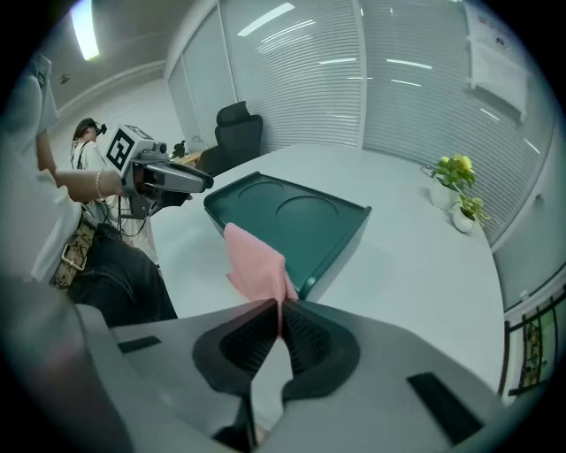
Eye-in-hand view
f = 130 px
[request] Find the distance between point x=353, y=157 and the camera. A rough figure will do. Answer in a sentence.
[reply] Point x=353, y=157 appears at a camera distance of 54 cm.
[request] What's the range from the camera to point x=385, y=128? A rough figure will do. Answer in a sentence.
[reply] The z-distance from the camera to point x=385, y=128 is 50 cm.
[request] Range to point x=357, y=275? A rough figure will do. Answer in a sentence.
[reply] The camera is separated from point x=357, y=275 by 17 cm.
